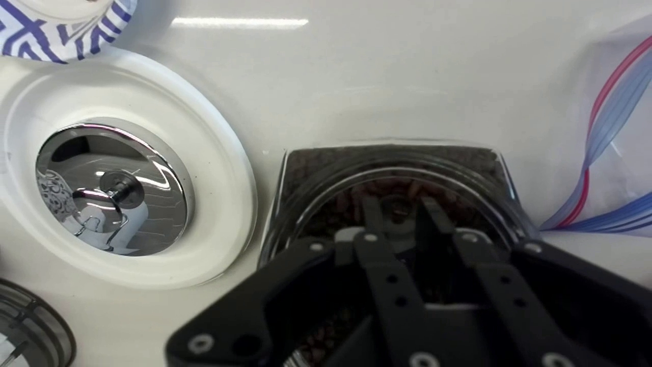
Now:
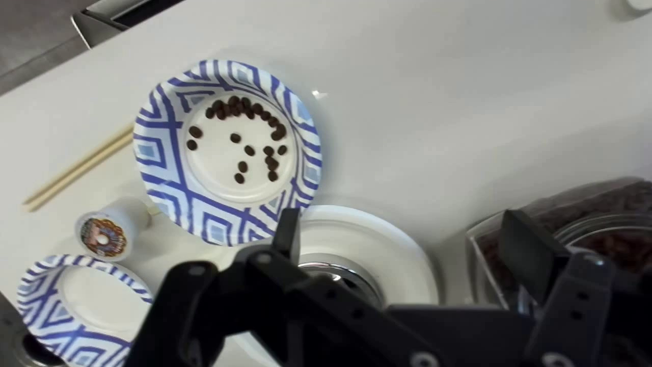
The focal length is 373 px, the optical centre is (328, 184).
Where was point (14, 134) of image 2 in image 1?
out of view
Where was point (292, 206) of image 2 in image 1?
[91, 33]
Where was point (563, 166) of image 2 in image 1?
[429, 122]
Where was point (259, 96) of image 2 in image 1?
out of view
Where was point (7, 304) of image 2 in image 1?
out of view
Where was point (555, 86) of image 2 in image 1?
[452, 19]
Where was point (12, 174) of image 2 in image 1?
out of view
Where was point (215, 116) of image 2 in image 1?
out of view
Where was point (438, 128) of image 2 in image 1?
[311, 18]
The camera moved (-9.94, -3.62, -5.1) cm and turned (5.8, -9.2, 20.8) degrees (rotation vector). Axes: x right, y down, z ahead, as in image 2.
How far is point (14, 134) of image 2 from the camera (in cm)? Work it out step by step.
Match in image 1: out of view, so can't triangulate
Estimated depth ≈ 34.4 cm
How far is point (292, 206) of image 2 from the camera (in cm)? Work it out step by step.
Match in image 1: (91, 33)
Lens distortion: small
With the camera's turn undone = (91, 33) rotated by (-5.8, 9.2, -20.8) degrees = (145, 158)
Disparity in x = 145 - 292 = -147 px
Pixels from centre = 145 - 328 = -183 px
Depth = (focal length * move right - pixels from centre * move ahead) / disparity = (373 * (-9.94) - (-183) * (-5.1)) / (-147) = (-3707.62 - 933.3) / (-147) = -4640.92 / (-147) = 31.6 cm
